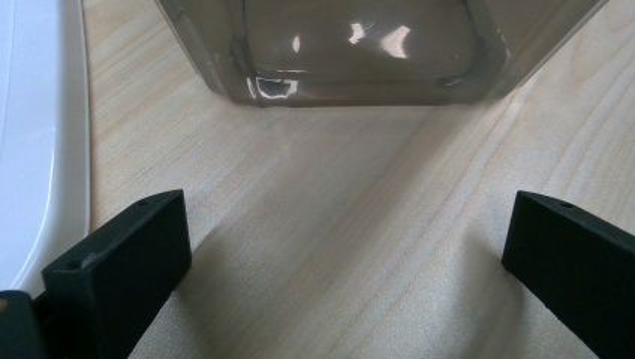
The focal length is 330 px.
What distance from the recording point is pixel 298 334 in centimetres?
8.8

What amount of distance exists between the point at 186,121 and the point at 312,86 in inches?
1.94

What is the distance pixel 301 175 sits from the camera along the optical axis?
0.11 metres

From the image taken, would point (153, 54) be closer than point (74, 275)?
No

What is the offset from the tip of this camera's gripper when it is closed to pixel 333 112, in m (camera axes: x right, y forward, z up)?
(-0.004, 0.010, 0.032)

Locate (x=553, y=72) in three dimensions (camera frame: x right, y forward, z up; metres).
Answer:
(0.098, 0.132, 0.044)

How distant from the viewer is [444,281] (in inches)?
3.72

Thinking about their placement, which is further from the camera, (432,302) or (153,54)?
(153,54)

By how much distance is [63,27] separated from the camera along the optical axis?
129 mm

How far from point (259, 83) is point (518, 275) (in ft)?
0.35

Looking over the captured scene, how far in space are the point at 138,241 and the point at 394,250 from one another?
6.9 cm

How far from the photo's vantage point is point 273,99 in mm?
123

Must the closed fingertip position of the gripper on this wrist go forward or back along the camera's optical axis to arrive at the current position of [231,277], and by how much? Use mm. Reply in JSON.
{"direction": "back", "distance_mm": 18}

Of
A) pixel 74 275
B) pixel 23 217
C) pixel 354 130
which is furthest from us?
pixel 354 130

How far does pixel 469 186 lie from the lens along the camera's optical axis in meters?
0.11

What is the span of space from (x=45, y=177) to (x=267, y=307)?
7.5 centimetres

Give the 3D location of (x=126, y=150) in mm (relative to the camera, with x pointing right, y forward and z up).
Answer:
(-67, 114, 10)

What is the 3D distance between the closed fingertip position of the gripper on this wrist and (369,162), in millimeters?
15

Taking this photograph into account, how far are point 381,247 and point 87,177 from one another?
98 mm

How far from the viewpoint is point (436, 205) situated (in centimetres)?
10.5

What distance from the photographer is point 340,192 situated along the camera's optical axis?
0.11 metres

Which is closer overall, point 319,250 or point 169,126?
point 319,250

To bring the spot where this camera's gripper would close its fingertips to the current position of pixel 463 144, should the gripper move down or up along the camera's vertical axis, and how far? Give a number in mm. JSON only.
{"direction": "up", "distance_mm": 19}

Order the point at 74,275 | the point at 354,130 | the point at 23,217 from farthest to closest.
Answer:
1. the point at 354,130
2. the point at 23,217
3. the point at 74,275

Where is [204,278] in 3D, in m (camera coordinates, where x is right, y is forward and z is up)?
(-0.033, 0.095, -0.029)

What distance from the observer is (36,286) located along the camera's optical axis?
0.267 ft

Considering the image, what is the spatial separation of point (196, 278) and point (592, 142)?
143 mm
